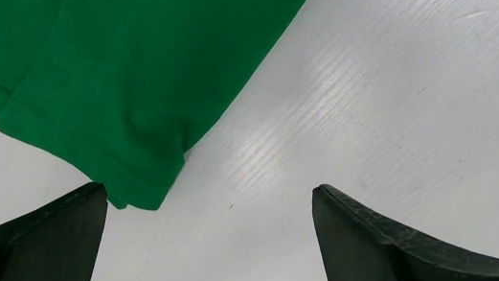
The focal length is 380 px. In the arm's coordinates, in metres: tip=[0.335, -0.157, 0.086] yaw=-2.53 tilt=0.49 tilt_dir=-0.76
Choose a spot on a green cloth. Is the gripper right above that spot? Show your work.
Green cloth: pixel (106, 31)
Going straight down, the gripper lands at: (226, 124)
Gap right in the image ≈ -0.060 m
Gap up in the image ≈ 0.053 m
Image right, in the arm's axes = (cos(yaw), sin(yaw)) = (cos(-2.53), sin(-2.53)) = (-0.819, -0.574)
Image up, in the arm's axes = (-sin(yaw), cos(yaw)) = (0.574, -0.819)
Move = gap right × image right + gap up × image up = -0.060 × (-0.819, -0.574) + 0.053 × (0.574, -0.819) = (0.080, -0.009) m
Target = tip + move = (0.335, -0.157) + (0.080, -0.009) = (0.415, -0.166) m
Length of the move = √(0.080² + (-0.009)²) = 0.081 m
Lined up (within 0.02 m)? 0.081 ≥ 0.02, so no
